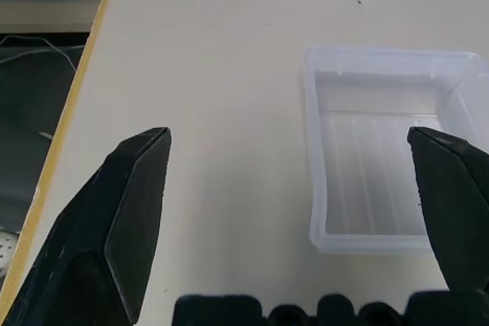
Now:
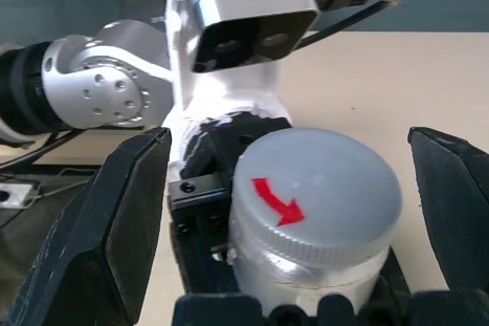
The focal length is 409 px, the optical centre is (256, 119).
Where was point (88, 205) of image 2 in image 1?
on the gripper
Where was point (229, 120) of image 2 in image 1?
out of view
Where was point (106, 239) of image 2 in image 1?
on the gripper
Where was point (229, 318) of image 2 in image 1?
on the gripper
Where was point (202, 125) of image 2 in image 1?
out of view
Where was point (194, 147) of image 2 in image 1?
out of view
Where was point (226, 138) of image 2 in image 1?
out of view
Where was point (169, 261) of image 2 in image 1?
out of view
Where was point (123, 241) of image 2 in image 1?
on the gripper
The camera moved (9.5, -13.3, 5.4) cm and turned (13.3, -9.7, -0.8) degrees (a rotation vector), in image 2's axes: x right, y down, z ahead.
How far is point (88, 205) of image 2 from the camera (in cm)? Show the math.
Match in image 1: it moves with the camera, so can't triangulate
Depth ≈ 8.2 cm
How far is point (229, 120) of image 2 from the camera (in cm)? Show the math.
Match in image 1: out of view, so can't triangulate
Depth ≈ 16.6 cm
